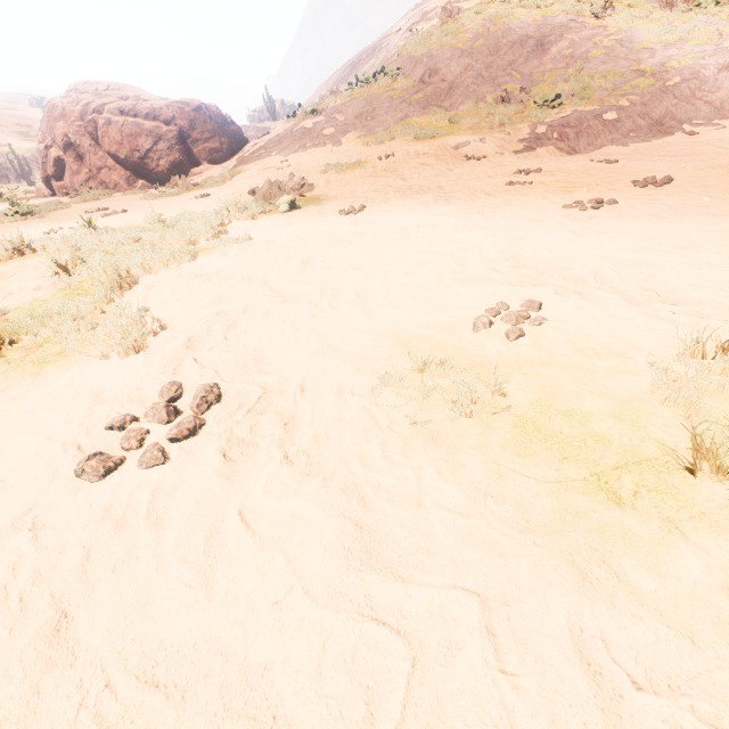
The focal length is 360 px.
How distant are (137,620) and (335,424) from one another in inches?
38.1

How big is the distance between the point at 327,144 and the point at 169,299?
1264 cm

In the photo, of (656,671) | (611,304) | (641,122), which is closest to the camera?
(656,671)

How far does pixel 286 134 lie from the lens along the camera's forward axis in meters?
14.6

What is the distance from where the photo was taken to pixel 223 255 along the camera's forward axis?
4887 millimetres

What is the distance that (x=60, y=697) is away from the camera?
93 cm

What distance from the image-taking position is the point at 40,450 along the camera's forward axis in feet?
5.81

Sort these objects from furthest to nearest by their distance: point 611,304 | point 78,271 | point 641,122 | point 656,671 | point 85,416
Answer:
point 641,122
point 78,271
point 611,304
point 85,416
point 656,671

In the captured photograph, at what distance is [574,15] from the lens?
51.4ft

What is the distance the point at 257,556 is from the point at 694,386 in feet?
6.34

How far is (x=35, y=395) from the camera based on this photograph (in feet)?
7.23

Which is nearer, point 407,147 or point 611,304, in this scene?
point 611,304

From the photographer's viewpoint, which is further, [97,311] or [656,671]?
[97,311]

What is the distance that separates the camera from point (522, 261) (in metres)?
3.49

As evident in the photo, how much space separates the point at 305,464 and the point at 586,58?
1911 centimetres

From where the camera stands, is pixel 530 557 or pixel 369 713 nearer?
pixel 369 713

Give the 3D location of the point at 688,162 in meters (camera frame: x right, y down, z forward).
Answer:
(7.24, -4.52, 8.14)

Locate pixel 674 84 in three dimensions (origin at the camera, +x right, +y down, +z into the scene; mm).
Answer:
(10239, -9224, 12023)

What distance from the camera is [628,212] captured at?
4.81 m

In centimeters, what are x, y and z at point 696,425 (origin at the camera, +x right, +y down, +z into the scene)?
(126, 23, 138)

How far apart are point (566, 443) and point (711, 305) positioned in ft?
6.18

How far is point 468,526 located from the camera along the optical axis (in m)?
1.23

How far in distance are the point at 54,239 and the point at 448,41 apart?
16.8 metres
